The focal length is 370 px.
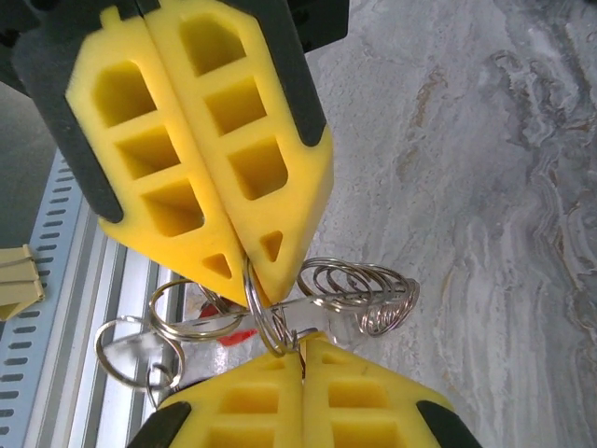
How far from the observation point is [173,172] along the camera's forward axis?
72 millimetres

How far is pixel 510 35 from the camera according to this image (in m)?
0.326

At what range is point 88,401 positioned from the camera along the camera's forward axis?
0.240m

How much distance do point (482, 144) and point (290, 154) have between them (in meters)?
0.259

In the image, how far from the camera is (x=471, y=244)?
24.9 cm

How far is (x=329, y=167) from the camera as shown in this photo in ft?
0.250

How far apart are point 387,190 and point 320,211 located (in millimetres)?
204

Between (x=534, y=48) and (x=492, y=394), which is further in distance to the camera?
(x=534, y=48)

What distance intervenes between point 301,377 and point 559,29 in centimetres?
39.5

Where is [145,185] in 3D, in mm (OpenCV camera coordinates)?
(-31, -8, 72)

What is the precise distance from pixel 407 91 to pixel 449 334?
0.672ft

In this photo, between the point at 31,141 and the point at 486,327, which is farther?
the point at 31,141

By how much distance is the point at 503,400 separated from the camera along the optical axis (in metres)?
0.207

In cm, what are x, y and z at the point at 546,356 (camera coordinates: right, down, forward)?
(14.6, 7.8, 21.4)

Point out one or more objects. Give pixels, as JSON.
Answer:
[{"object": "wire coil", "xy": [359, 292]}]

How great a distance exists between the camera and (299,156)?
0.237 feet

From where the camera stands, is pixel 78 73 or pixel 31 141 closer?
pixel 78 73

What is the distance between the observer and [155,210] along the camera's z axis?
0.075 m
